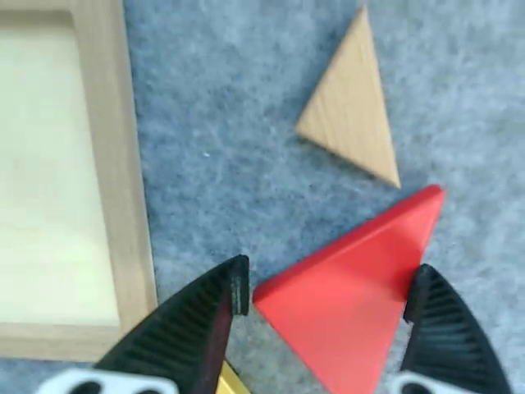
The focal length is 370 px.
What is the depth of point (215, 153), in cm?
11.4
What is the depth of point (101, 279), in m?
0.13
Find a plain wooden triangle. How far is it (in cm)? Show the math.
Pixel: (353, 107)
Edges: (302, 110), (382, 95)
Size in the image = √((382 − 302)² + (110 − 95)²) = 81 px
Physical size ≈ 2.1 cm
Depth = focal length × physical size ÷ size in the image = 370 × 2.1 ÷ 81 = 9.6 cm
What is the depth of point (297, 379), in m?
0.14
